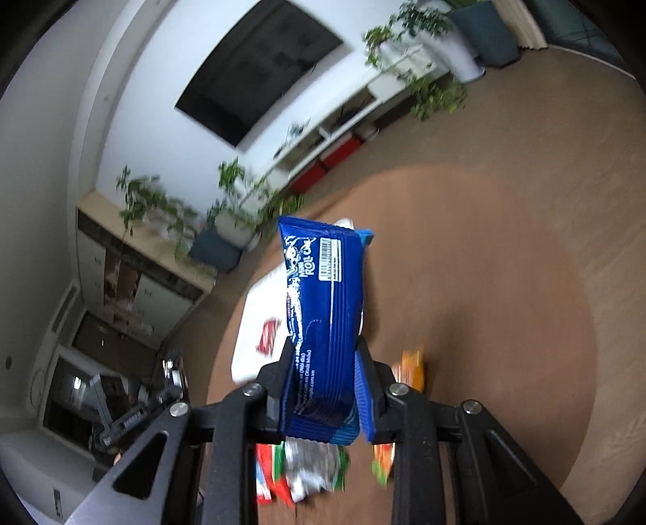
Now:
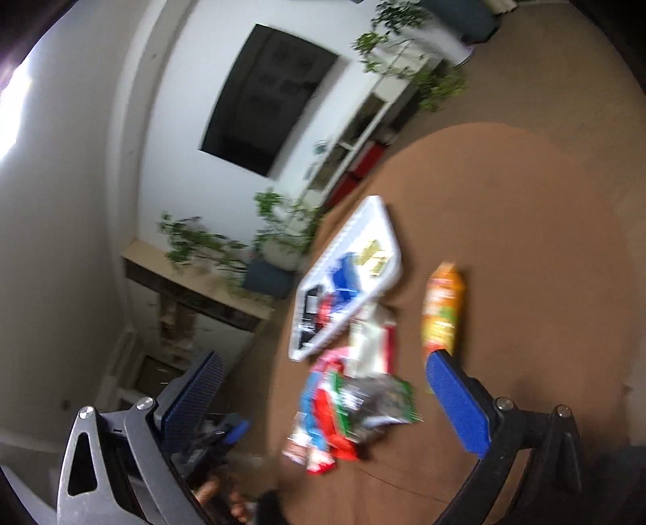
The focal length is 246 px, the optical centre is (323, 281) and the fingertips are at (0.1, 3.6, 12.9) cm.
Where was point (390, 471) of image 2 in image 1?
[325, 518]
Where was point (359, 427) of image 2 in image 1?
[295, 479]
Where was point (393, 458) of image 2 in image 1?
[329, 509]
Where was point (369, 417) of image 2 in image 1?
[304, 473]
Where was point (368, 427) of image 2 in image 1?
[304, 479]
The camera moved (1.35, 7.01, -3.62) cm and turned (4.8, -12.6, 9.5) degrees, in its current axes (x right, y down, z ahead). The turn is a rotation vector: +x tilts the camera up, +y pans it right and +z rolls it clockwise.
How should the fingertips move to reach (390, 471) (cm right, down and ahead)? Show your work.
Same point in image 1: (325, 518)
Lens distortion: too large to triangulate
Depth ≈ 16.6 cm
Right of the camera ≈ 5.9 cm
Down from the camera ≈ 17.0 cm
Offset = (right, down, depth) − fingertips = (5.9, 17.0, 16.6) − (0.1, 3.6, 12.9) = (5.8, 13.4, 3.7) cm
If I closed now, would that point be between the fingertips? no
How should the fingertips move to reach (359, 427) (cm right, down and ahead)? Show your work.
Same point in image 1: (295, 479)
Lens distortion: too large to triangulate
Depth ≈ 19.8 cm
Right of the camera ≈ 3.3 cm
Down from the camera ≈ 13.6 cm
Offset = (right, down, depth) − fingertips = (3.3, 13.6, 19.8) − (0.1, 3.6, 12.9) = (3.2, 10.0, 6.9) cm
If I closed now, would that point be between the fingertips? no
